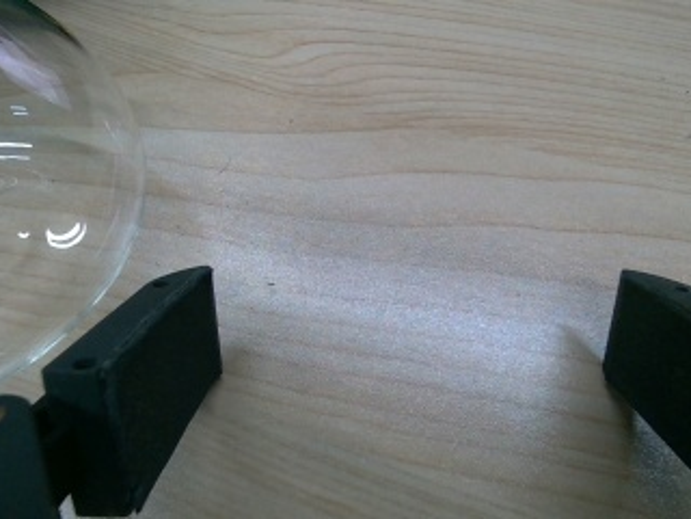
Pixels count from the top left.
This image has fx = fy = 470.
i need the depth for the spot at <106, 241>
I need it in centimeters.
12 cm.
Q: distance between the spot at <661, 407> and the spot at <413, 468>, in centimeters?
4 cm.
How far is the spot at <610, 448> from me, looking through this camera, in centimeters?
9 cm.
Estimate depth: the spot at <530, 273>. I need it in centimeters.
11 cm.
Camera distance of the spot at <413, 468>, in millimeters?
90 mm.
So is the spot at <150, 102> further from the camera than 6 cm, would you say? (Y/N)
Y.
